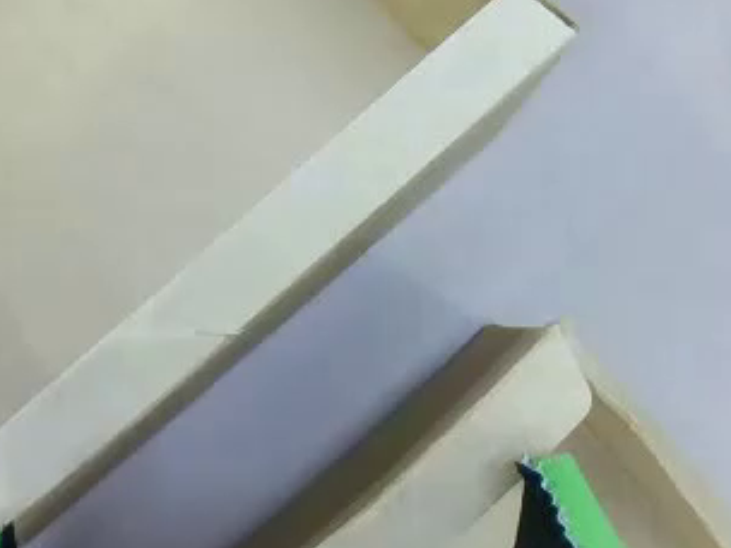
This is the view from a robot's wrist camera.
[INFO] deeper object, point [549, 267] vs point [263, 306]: Point [549, 267]
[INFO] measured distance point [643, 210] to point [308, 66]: 10.5 cm
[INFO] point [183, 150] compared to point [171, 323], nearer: Point [171, 323]
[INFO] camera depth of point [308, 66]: 24.3 cm
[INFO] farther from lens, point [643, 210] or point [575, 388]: Point [643, 210]
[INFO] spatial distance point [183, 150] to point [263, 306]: 10.4 cm
